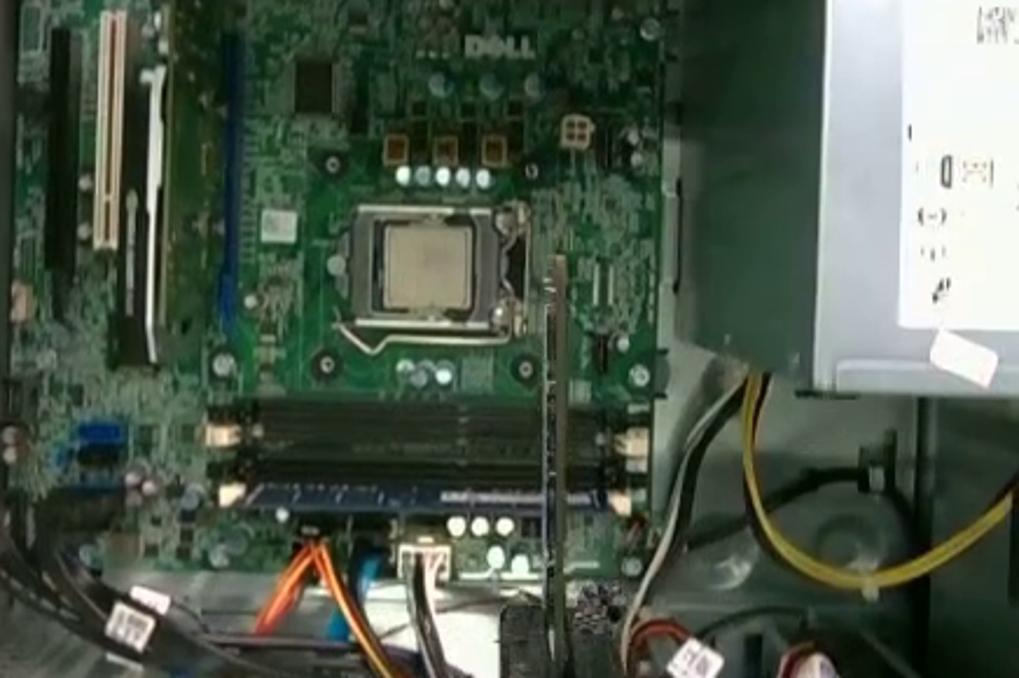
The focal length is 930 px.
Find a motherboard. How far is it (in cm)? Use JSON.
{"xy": [304, 185], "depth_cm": 35.1}
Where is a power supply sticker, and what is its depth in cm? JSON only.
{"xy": [996, 57], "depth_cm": 21.3}
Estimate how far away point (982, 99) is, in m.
0.213
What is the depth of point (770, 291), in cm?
24.8
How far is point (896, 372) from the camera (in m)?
0.213
